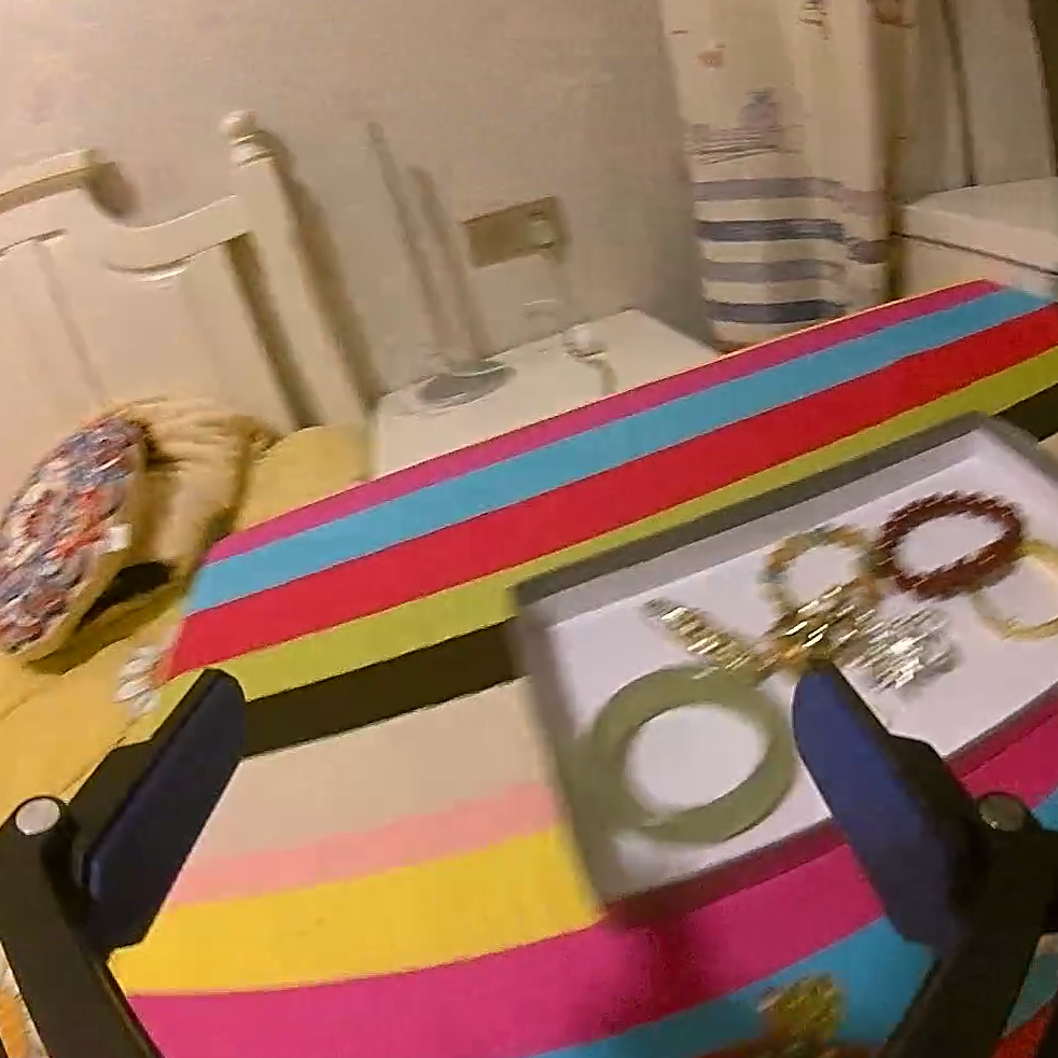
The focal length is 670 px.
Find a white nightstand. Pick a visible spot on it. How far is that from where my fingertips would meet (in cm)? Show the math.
Where the fingertips would meet: at (518, 661), depth ≈ 13.1 cm
White nightstand: at (555, 380), depth ≈ 100.1 cm
Ahead = object depth - fingertip depth = 100.1 - 13.1 = 87.0 cm
Right of the fingertips ≈ 5.5 cm
Down from the fingertips ≈ -19.8 cm
Distance = √(ahead² + right² + down²) = √(87.0² + 5.5² + (-19.8)²) = 89.4 cm
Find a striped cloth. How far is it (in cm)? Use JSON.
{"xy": [381, 969], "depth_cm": 19.4}
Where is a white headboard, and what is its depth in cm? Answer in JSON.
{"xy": [16, 312], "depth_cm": 91.5}
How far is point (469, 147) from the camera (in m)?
1.028
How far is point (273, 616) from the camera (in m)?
0.410
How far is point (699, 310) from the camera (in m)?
1.238
